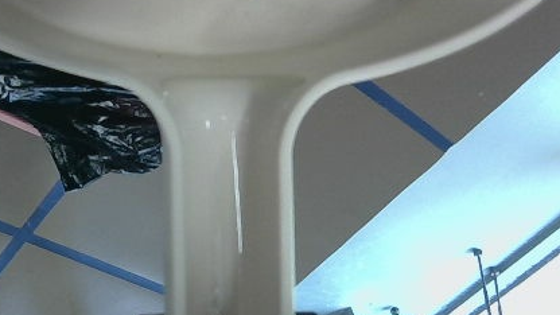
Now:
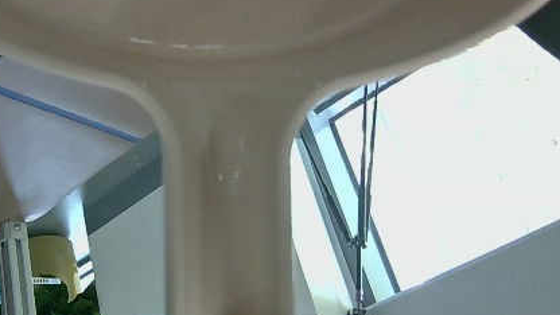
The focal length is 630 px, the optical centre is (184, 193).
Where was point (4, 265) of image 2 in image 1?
out of view
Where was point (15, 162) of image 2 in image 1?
out of view
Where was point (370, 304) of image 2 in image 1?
out of view
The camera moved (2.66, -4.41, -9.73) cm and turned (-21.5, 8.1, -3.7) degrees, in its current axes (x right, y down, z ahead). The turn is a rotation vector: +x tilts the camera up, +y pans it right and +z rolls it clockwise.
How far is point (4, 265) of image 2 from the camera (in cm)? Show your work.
Same point in image 1: out of view, so can't triangulate
Depth ≈ 77.1 cm
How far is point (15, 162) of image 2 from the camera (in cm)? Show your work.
Same point in image 1: out of view, so can't triangulate
Depth ≈ 68.0 cm
